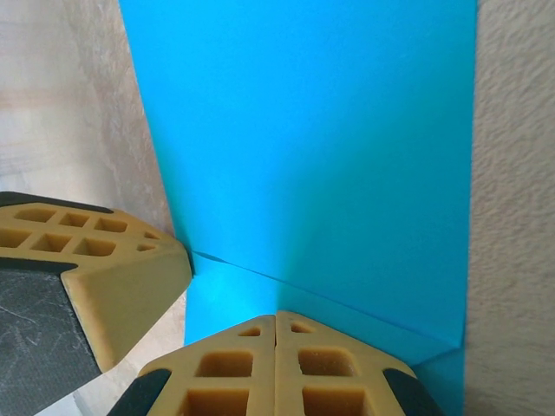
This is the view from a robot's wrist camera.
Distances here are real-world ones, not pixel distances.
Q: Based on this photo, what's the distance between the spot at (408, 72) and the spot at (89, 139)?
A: 16.0 centimetres.
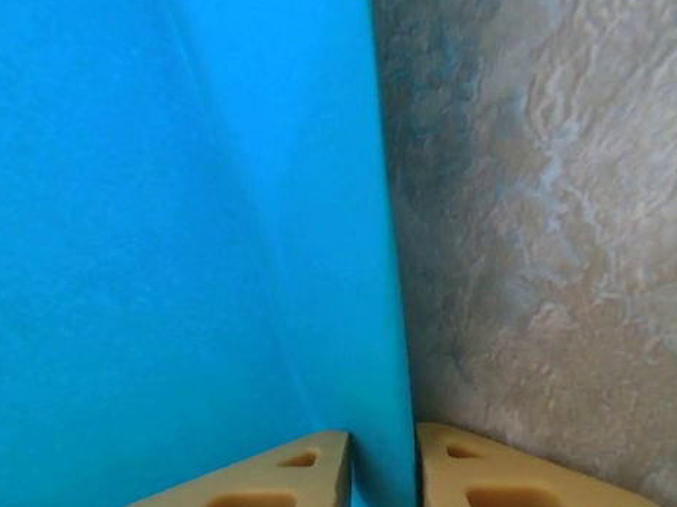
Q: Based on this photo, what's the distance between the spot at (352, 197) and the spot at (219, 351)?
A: 4.8 centimetres.
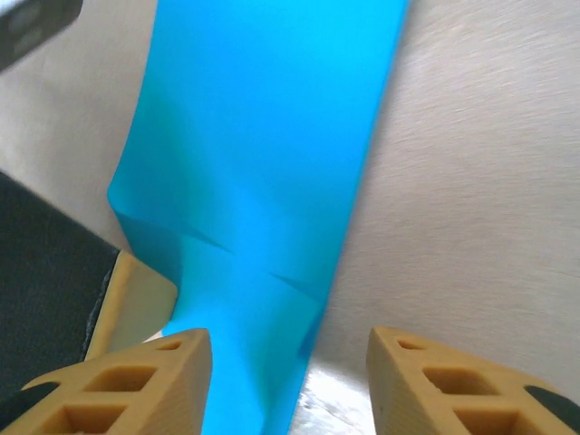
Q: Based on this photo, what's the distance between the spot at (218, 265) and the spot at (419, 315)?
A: 6.8 centimetres.
